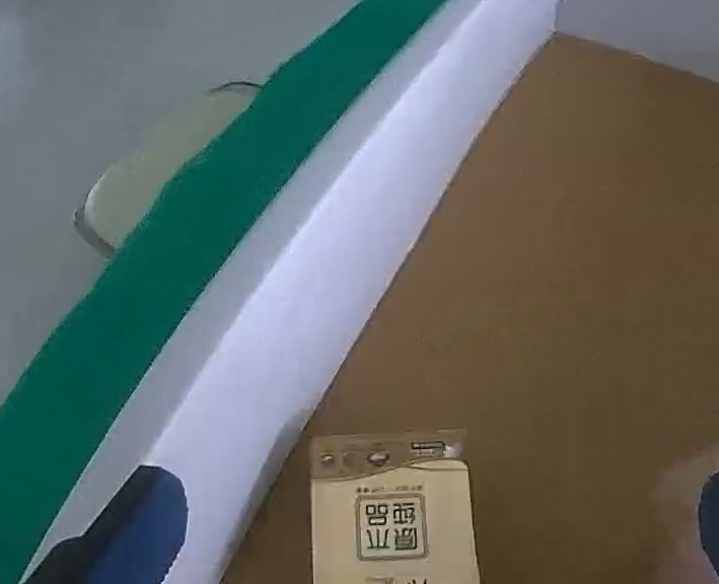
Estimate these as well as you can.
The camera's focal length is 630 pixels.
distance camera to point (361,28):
16 in
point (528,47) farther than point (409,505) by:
5 in
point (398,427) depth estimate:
9 in
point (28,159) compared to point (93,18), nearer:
point (28,159)
